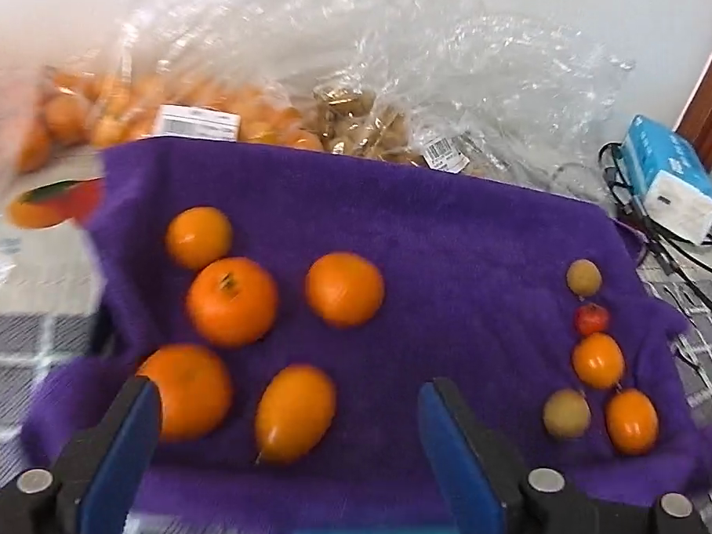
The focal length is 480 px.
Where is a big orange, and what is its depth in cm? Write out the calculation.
Location: (195, 386)
Edges: (172, 345), (204, 434)
Size in the image = √((204 - 172)² + (434 - 345)²) = 95 px
Real size ≈ 3.9 cm
Distance = focal length · real size / size in the image = 480 · 3.9 / 95 = 19.7 cm
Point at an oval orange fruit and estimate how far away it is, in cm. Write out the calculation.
Location: (296, 411)
Edges: (295, 365), (295, 460)
Size in the image = 460 - 365 = 95 px
Real size ≈ 4.0 cm
Distance = focal length · real size / size in the image = 480 · 4.0 / 95 = 20.2 cm
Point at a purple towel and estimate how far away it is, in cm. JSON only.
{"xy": [474, 259], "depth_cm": 30.1}
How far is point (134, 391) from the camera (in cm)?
9.9
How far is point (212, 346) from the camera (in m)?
0.230
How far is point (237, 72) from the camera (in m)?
0.324
